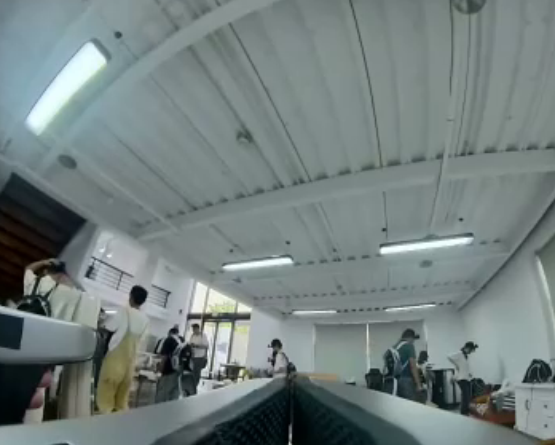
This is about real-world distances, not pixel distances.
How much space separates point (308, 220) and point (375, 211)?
35.53 inches

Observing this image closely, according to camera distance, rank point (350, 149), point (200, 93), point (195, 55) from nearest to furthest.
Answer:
1. point (195, 55)
2. point (200, 93)
3. point (350, 149)

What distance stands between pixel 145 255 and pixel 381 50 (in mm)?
4251

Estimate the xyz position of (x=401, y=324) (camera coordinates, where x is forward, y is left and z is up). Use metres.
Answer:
(4.962, -2.937, -2.360)

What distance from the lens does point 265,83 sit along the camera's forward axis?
1.819 meters

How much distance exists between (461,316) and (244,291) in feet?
16.593

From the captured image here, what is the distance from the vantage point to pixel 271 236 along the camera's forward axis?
3742 mm

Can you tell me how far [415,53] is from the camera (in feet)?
4.743

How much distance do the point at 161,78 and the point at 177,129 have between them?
0.526 metres

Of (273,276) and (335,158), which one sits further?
(273,276)

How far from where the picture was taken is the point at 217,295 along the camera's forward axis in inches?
205.91

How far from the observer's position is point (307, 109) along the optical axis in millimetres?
1972

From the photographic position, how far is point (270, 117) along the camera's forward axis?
2.077m

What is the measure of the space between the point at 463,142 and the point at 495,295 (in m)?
3.760

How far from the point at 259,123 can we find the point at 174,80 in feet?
2.611

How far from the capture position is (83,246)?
3.233m

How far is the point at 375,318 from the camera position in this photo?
509.7 cm

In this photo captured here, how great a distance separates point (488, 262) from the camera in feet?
12.158

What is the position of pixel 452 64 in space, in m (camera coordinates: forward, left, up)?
(1.246, -1.099, 1.068)

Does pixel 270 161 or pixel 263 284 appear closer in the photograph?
pixel 270 161

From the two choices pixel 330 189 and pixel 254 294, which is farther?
pixel 254 294

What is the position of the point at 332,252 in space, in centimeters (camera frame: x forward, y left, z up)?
(404.4, -94.4, -51.1)

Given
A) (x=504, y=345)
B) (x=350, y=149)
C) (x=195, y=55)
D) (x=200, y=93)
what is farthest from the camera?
(x=504, y=345)
